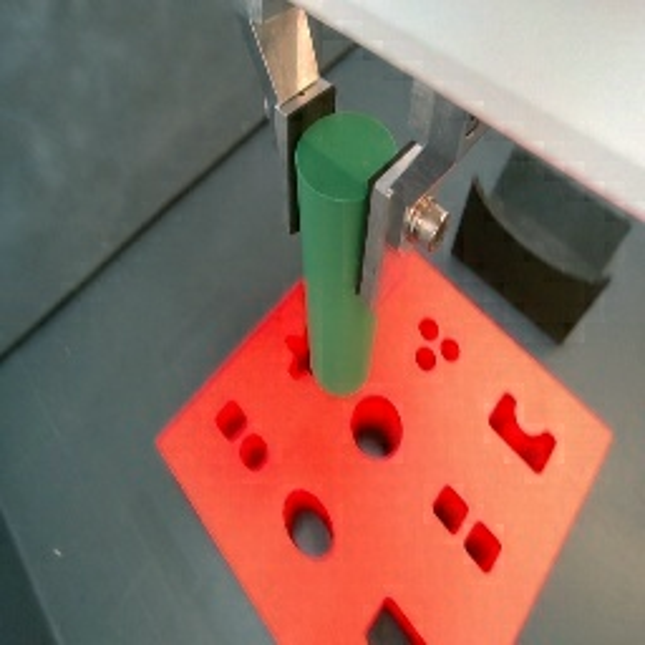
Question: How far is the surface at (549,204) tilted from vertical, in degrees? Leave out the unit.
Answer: 30

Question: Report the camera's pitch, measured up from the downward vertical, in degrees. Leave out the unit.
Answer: 31

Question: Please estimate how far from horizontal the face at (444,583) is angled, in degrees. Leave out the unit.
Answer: 1

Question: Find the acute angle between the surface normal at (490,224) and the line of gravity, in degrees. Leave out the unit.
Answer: 88

